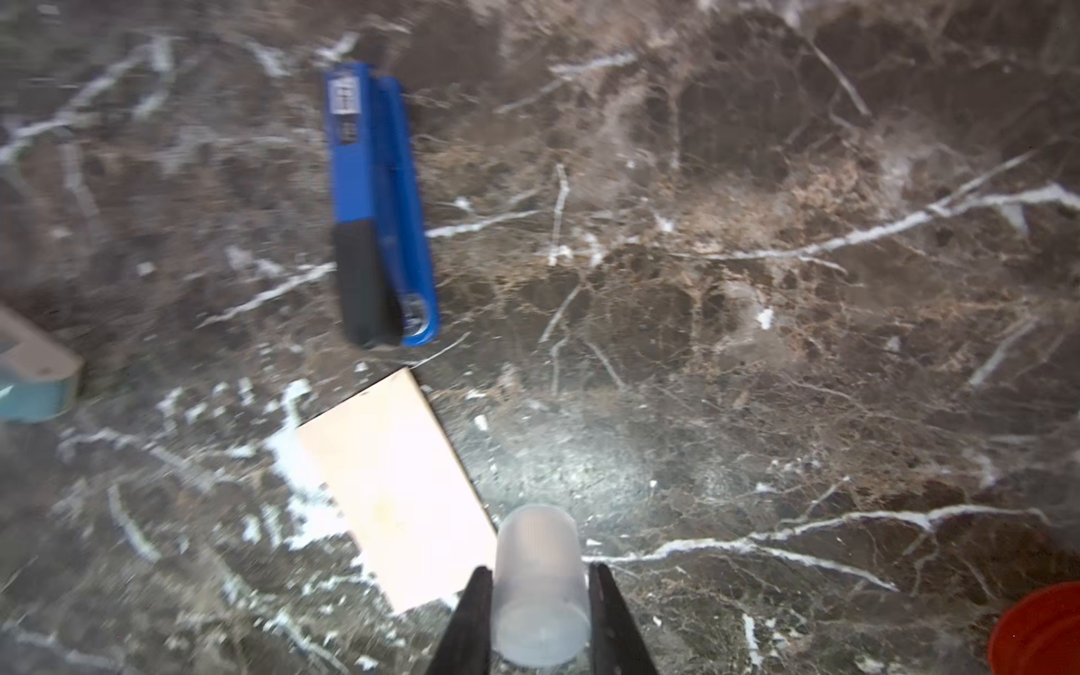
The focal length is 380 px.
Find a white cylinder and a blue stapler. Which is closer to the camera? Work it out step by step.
White cylinder: at (541, 594), depth: about 8.4 cm
Blue stapler: at (380, 242), depth: about 20.1 cm
Comparison: 8.4 < 20.1
Closer to the camera: white cylinder
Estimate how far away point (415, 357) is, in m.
0.264
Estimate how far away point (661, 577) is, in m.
0.262
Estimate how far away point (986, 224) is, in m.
0.192
